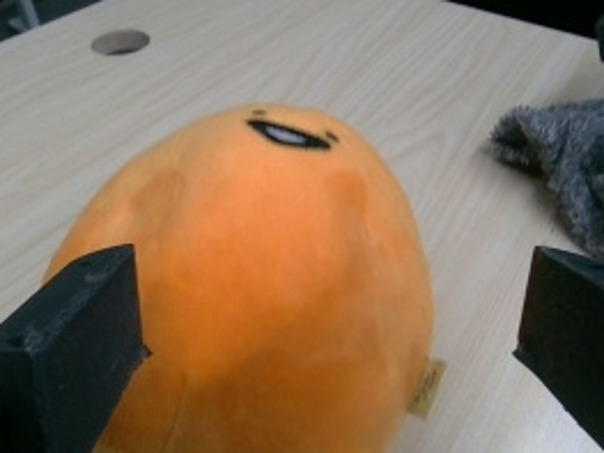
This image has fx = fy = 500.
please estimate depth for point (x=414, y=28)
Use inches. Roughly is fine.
18 inches
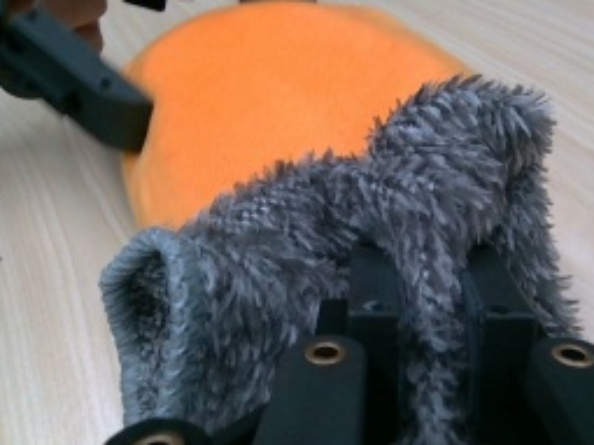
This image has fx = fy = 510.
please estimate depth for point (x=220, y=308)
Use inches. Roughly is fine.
4 inches
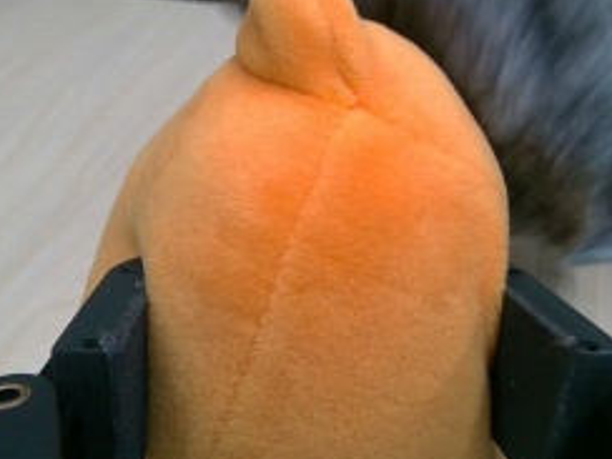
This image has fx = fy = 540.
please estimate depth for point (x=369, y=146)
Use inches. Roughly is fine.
3 inches
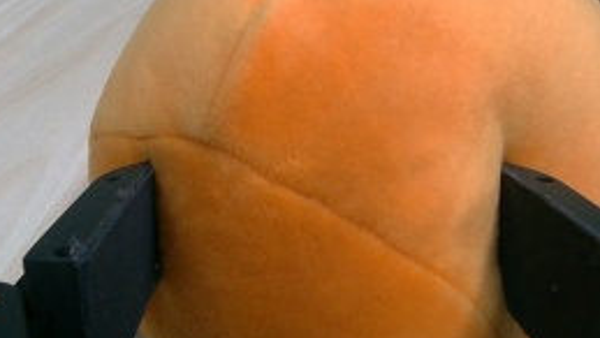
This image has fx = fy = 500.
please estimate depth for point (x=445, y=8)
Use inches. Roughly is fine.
3 inches
